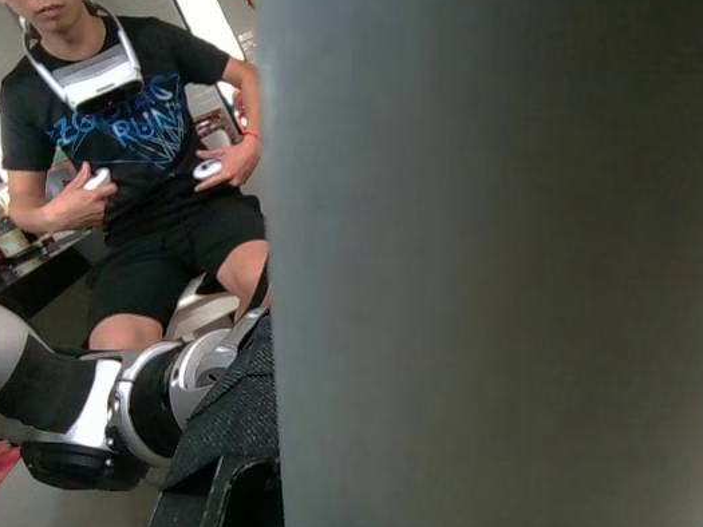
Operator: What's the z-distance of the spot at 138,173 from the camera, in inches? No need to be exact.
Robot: 49 in
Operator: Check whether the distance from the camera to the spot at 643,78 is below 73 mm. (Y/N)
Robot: Y
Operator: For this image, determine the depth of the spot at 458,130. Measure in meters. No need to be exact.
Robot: 0.05 m
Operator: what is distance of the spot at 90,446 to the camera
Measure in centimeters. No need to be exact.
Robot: 33 cm
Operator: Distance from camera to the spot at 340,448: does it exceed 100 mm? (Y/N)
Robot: N
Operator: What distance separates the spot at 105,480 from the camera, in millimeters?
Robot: 333 mm
